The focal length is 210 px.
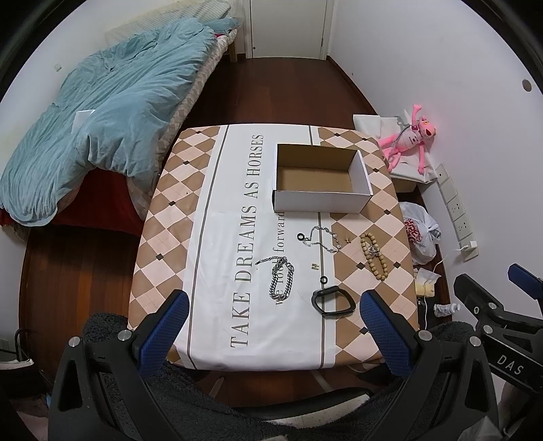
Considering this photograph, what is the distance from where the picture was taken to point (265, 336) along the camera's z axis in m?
0.31

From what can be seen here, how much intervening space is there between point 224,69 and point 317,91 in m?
1.05

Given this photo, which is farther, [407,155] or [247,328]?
[407,155]

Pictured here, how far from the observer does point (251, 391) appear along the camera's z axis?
608 mm

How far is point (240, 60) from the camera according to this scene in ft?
5.82

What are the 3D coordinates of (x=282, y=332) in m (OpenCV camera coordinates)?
(0.015, 0.168, 0.314)

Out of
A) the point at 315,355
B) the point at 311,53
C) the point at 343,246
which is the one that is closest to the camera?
the point at 315,355

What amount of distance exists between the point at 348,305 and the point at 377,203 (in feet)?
0.77

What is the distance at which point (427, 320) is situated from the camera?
666mm

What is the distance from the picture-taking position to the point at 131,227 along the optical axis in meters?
0.59

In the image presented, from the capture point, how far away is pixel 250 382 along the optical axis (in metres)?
0.62

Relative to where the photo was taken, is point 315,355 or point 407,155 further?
point 407,155

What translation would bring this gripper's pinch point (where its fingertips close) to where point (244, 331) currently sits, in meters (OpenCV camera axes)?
(-0.047, 0.132, 0.183)

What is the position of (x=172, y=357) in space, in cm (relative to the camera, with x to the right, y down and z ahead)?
(-17.8, 22.5, 28.8)

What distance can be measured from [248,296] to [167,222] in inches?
8.96

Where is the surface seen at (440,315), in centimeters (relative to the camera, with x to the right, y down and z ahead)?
(74.2, 37.4, 64.1)

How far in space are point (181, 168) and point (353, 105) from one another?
1499mm

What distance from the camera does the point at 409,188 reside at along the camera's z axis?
86.0 cm

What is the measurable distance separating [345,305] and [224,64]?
248.7 cm

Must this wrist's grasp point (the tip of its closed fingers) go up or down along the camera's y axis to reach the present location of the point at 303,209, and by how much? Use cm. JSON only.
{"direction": "up", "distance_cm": 7.6}

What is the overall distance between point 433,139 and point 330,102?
3.005ft

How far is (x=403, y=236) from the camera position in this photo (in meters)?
0.39

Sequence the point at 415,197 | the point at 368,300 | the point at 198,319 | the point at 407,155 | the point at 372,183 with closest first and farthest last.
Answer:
the point at 368,300 < the point at 198,319 < the point at 372,183 < the point at 407,155 < the point at 415,197

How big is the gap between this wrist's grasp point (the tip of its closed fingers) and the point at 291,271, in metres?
0.23

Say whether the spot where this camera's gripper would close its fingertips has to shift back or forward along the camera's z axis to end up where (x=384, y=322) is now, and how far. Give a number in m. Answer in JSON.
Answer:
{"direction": "back", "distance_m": 0.050}

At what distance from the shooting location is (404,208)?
0.81 metres

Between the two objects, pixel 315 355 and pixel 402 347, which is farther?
pixel 315 355
